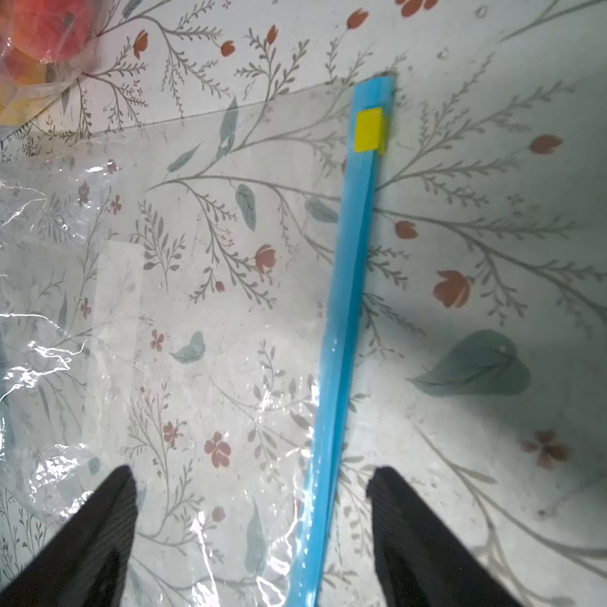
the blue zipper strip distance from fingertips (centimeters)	13
